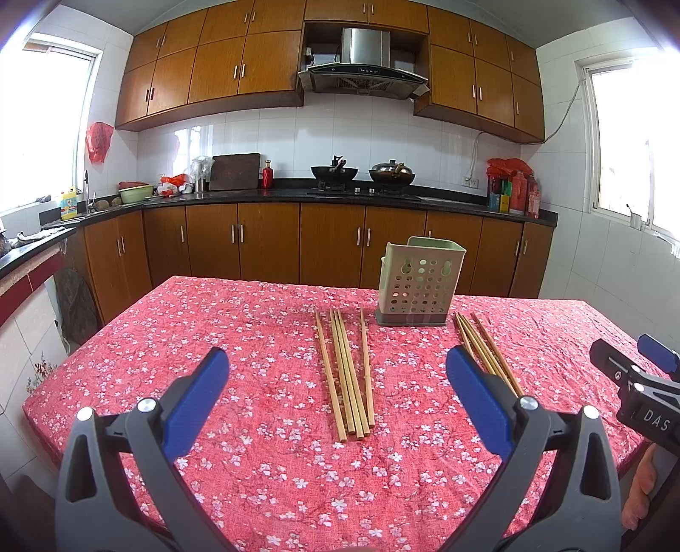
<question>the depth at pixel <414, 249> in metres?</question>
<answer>0.37</answer>
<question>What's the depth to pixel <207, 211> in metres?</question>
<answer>1.38</answer>
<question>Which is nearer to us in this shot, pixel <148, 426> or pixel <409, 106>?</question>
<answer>pixel <148, 426></answer>
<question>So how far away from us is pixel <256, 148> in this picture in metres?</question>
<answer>1.77</answer>
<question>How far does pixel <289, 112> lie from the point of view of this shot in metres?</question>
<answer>1.69</answer>
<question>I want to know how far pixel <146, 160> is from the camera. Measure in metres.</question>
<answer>1.72</answer>
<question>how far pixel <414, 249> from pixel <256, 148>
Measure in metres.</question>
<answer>1.85</answer>
